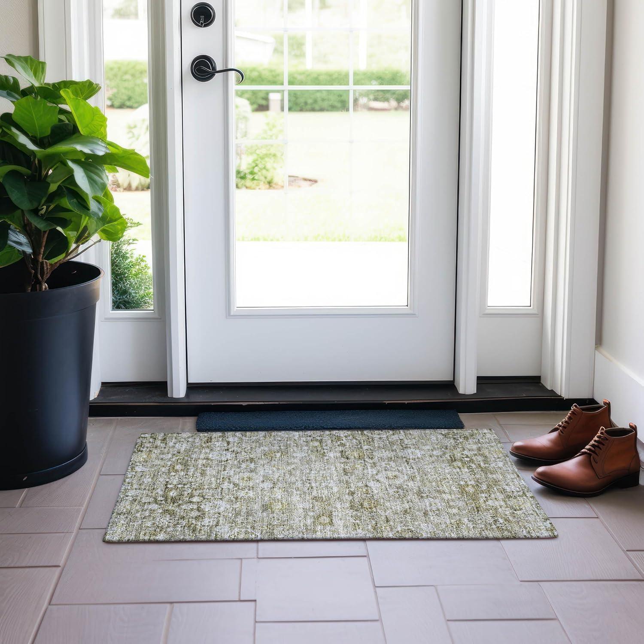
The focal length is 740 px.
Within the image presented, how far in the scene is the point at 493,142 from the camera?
8.16 ft

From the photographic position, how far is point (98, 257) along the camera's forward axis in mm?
2453

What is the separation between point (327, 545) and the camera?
165 centimetres

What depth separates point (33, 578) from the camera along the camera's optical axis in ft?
4.97

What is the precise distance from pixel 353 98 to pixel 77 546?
1.58 m

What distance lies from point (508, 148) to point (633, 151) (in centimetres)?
42

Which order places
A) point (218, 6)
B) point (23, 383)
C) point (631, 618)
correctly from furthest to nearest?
point (218, 6), point (23, 383), point (631, 618)

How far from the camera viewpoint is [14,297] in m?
1.80

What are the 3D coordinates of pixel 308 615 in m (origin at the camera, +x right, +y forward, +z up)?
(-0.03, 1.40, -0.56)

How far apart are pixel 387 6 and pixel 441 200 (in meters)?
0.64

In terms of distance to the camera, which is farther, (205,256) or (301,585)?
(205,256)

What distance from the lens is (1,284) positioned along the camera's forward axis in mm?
2053

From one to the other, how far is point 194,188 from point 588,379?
1.47 m

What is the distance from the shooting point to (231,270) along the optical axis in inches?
97.5

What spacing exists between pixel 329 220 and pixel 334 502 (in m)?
1.03

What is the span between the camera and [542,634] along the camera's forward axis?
1.34 m

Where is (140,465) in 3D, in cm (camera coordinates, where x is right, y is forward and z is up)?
(-50, 204, -40)

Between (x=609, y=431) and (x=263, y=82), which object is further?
(x=263, y=82)

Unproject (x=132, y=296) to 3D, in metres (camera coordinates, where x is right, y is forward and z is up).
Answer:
(-0.65, 2.52, 0.09)

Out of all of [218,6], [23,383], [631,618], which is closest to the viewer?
[631,618]

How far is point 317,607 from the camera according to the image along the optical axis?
1.42 m

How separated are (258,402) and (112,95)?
1.10 m

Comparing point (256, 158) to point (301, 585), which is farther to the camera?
point (256, 158)
